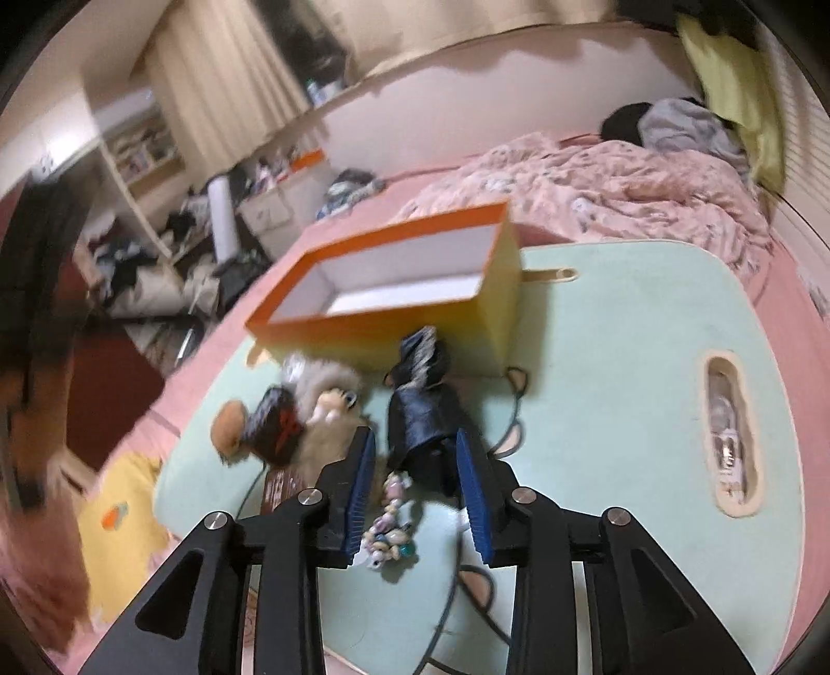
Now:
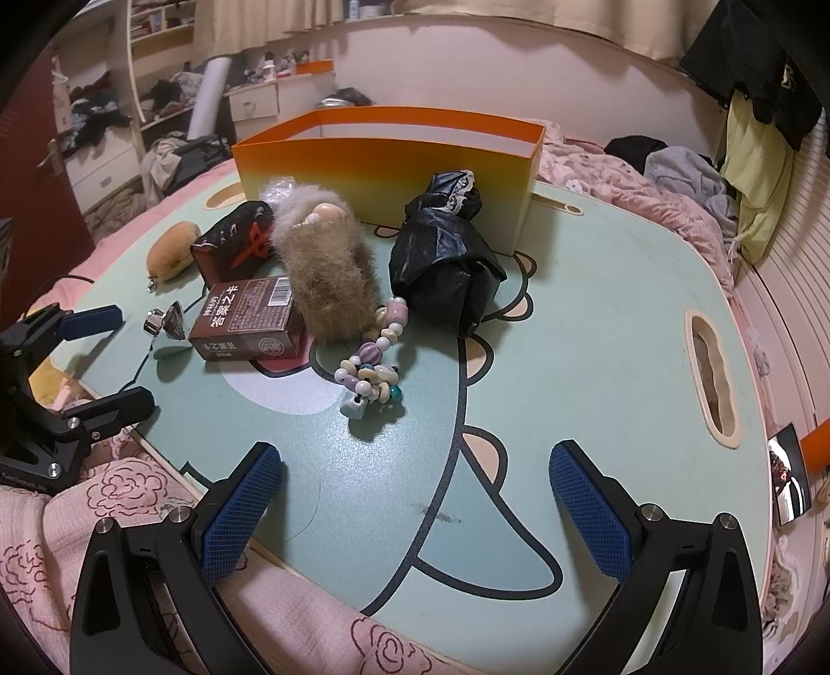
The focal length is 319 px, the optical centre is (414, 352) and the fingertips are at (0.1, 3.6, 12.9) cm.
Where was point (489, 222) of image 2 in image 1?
[469, 357]
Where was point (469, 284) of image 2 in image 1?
[441, 461]
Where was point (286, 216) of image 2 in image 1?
[302, 401]
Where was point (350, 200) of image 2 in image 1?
[352, 362]
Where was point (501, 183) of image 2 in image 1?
[462, 325]
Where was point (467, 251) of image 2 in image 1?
[433, 433]
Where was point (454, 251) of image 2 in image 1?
[422, 437]
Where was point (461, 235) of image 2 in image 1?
[428, 415]
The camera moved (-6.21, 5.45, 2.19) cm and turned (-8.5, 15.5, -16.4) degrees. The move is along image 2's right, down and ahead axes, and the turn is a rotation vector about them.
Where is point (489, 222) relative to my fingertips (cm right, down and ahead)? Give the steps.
Same point in image 1: (469, 357)
Lens distortion: small
Corrected for the turn = (469, 357) rotated by (8.5, -15.5, 16.4) degrees = (386, 313)
Shift in x = 386 - 489 = -103 px
Pixels from centre = 386 - 414 = -28 px
Depth = (focal length × move right - pixels from centre × move ahead) / shift = (319 × (-6.21) - (-28) × 2.19) / (-103) = (-1980.99 - (-61.32)) / (-103) = -1919.67 / (-103) = 18.6 cm
Right of the camera ≈ 4.7 cm
Down from the camera ≈ -8.2 cm
From the fingertips = (right, down, depth) - fingertips = (4.7, -8.2, 18.6) - (0.1, 3.6, 12.9) = (4.6, -11.8, 5.7) cm
Between the fingers? no
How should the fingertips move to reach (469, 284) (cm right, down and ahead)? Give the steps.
Same point in image 1: (441, 461)
Lens distortion: small
Corrected for the turn = (441, 461) rotated by (8.5, -15.5, 16.4) degrees = (331, 404)
Shift in x = 331 - 469 = -138 px
Pixels from centre = 331 - 414 = -83 px
Depth = (focal length × move right - pixels from centre × move ahead) / shift = (319 × (-6.21) - (-83) × 2.19) / (-138) = (-1980.99 - (-181.77)) / (-138) = -1799.22 / (-138) = 13.0 cm
Right of the camera = (x - centre x) × depth / focal length = (469 - 414) × 13.0 / 319 = 2.2 cm
Down from the camera = (y - centre y) × depth / focal length = (284 - 352) × 13.0 / 319 = -2.8 cm
From the fingertips = (right, down, depth) - fingertips = (2.2, -2.8, 13.0) - (0.1, 3.6, 12.9) = (2.1, -6.4, 0.1) cm
Between the fingers? no
